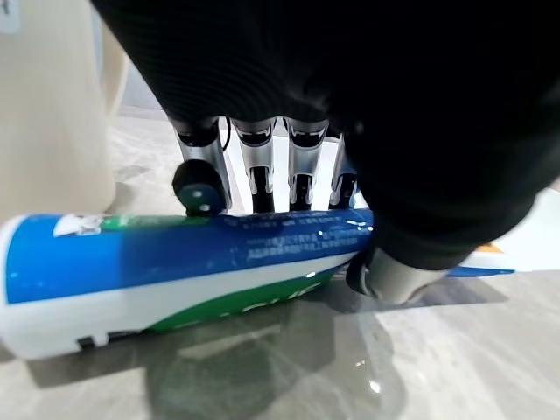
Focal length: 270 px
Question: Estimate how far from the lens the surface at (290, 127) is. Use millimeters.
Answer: It's roughly 134 millimeters from the lens.

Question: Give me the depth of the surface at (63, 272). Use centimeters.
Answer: It's about 9 centimeters away.

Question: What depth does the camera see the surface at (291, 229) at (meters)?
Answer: 0.12 meters, roughly.

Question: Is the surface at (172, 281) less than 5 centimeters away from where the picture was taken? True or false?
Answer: false

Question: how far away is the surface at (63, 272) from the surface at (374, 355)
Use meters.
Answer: About 0.13 meters apart.

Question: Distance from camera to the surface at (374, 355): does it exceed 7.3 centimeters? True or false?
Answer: true

